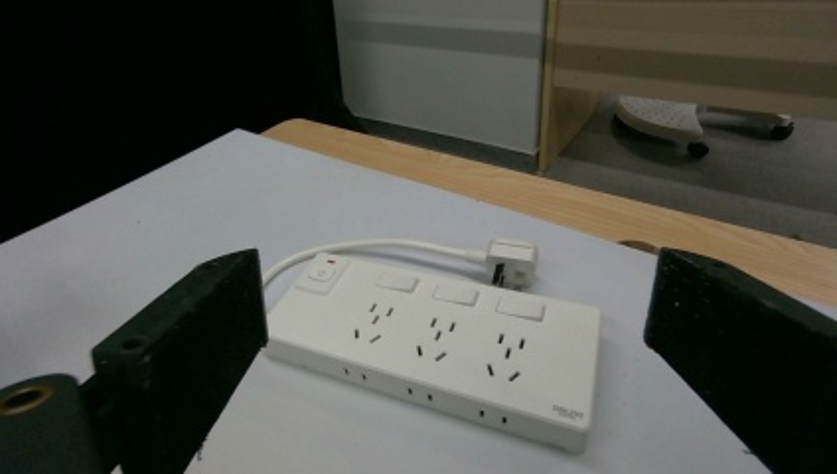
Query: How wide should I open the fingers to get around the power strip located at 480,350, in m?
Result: 0.085
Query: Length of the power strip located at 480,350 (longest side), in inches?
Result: 8.3
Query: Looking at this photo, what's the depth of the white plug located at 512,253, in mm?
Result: 306
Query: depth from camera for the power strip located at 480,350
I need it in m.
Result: 0.255
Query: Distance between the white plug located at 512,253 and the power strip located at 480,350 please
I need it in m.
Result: 0.081
